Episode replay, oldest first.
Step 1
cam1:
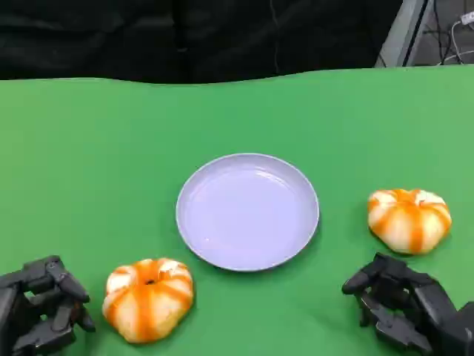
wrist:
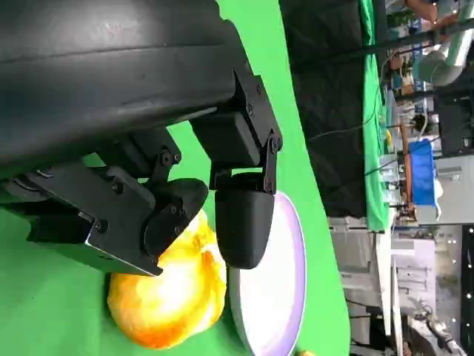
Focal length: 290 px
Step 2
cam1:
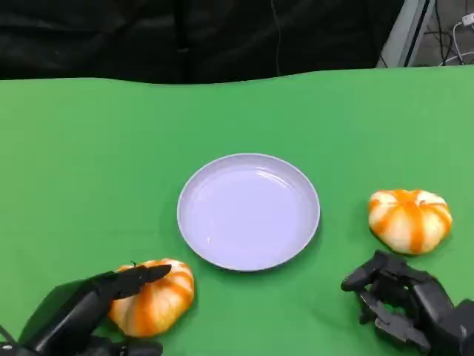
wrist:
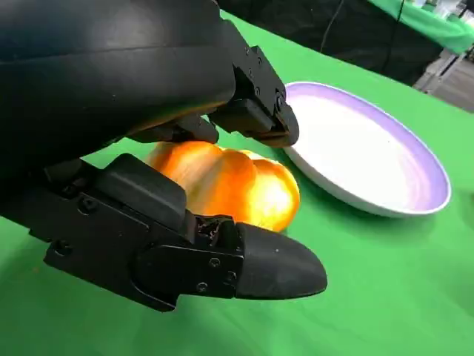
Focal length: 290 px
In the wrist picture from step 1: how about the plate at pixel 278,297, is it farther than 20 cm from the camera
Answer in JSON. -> {"estimate": true}
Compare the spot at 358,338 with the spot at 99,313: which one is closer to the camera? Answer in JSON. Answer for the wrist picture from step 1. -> {"estimate": "spot at 99,313"}
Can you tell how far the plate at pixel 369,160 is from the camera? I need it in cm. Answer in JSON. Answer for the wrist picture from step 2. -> {"estimate_cm": 31.4}
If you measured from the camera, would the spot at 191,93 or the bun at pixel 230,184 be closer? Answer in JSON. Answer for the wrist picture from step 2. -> {"estimate": "spot at 191,93"}
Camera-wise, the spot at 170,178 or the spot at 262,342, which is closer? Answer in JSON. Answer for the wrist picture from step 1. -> {"estimate": "spot at 170,178"}
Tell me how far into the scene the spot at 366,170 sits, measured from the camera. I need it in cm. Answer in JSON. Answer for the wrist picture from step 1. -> {"estimate_cm": 101.0}
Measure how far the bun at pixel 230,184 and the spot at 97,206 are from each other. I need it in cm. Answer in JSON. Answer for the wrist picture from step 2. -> {"estimate_cm": 7.9}
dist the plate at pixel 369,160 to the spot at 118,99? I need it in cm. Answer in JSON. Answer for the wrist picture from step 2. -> {"estimate_cm": 30.2}
